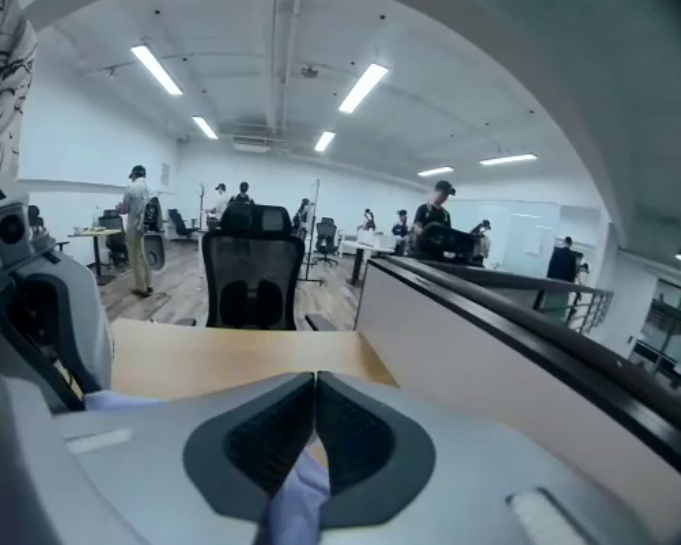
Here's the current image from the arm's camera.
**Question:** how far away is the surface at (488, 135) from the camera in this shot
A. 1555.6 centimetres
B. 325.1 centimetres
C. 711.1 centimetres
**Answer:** B

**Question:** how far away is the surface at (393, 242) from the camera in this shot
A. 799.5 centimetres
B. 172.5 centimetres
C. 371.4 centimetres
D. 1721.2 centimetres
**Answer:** C

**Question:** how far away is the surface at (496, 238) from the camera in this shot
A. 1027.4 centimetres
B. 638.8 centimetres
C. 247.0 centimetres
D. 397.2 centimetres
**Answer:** D

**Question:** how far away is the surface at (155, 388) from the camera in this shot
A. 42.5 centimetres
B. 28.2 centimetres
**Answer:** B

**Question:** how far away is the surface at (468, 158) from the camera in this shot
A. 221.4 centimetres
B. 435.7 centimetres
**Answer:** B

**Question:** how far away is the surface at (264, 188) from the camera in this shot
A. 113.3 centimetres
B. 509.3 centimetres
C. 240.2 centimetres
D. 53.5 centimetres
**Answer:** B

